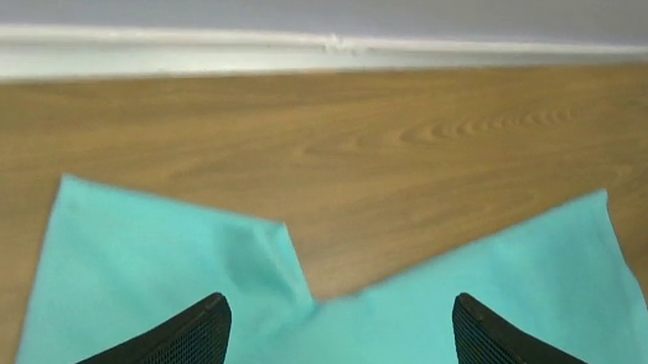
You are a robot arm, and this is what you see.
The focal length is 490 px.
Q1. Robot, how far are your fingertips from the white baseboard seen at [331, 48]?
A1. It measures 30.4 cm.

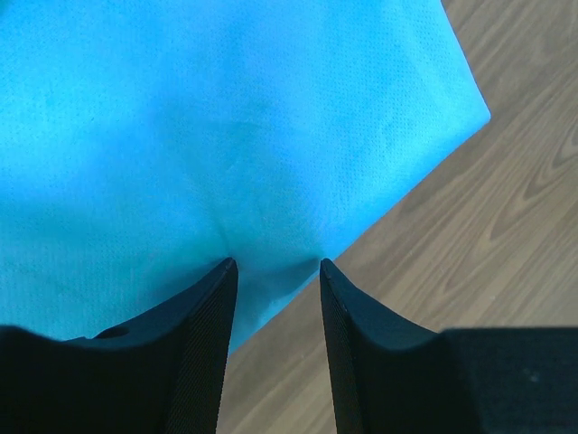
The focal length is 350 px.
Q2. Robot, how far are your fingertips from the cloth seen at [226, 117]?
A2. It measures 6.3 cm.

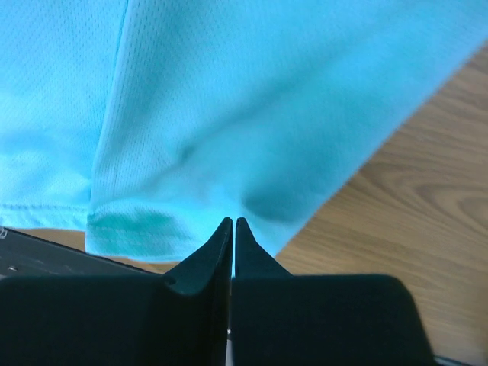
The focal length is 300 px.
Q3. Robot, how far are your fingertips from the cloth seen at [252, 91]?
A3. It measures 7.1 cm.

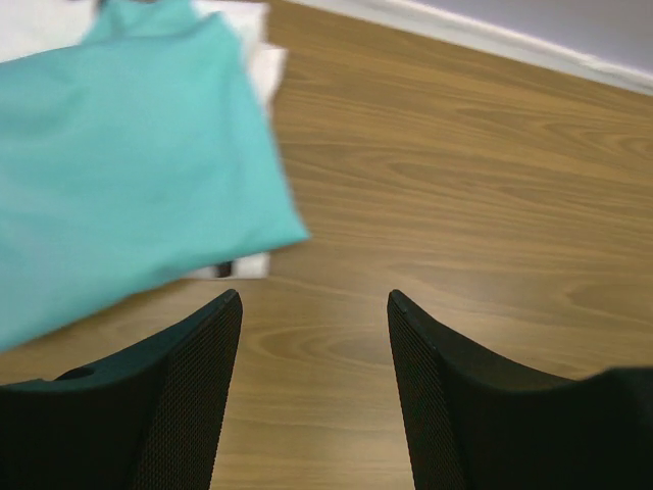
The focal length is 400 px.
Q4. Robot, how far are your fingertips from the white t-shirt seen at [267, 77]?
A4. It measures 25.1 cm.

